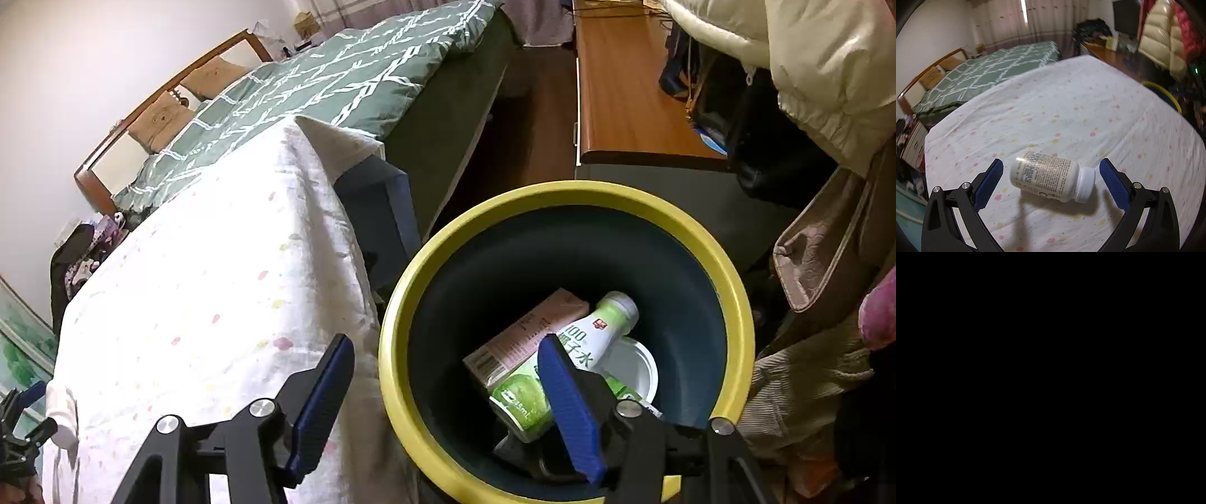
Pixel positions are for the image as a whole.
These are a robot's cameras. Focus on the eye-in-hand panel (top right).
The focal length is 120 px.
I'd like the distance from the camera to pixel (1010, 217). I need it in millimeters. It's roughly 107 mm from the lens.
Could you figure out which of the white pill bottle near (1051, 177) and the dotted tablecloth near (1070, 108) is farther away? the dotted tablecloth
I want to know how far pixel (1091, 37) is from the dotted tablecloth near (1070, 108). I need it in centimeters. Straight line: 216.8 cm.
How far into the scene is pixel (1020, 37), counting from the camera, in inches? The camera is 89.7 in from pixel (1020, 37).
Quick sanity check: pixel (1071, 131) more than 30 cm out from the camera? No.
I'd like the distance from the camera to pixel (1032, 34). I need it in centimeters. 223.5 cm from the camera.
